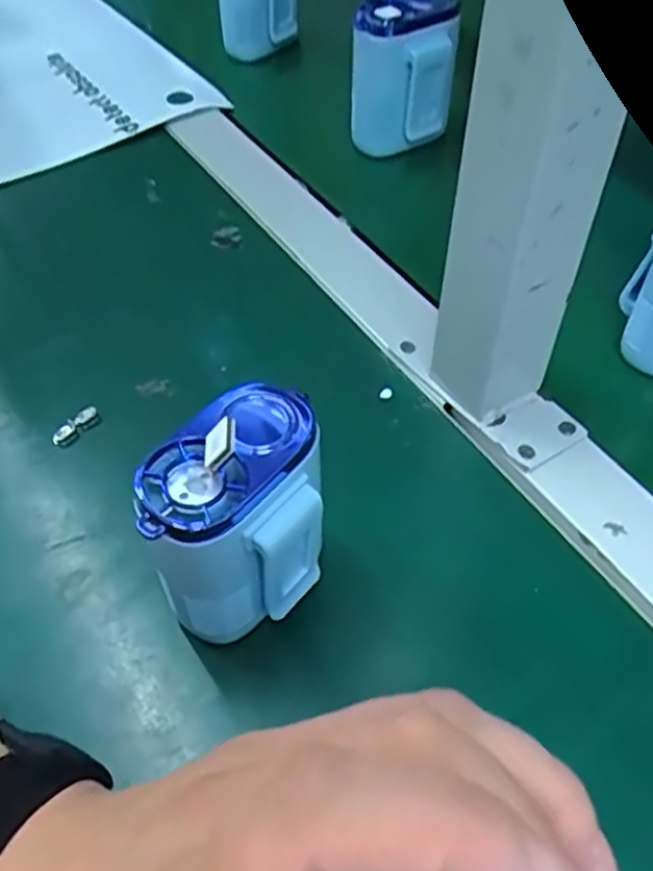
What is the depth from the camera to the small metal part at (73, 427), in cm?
35.6
